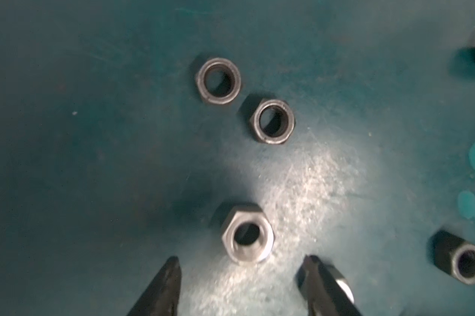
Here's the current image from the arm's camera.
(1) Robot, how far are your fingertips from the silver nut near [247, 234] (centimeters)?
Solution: About 3.2 cm from the silver nut near [247, 234].
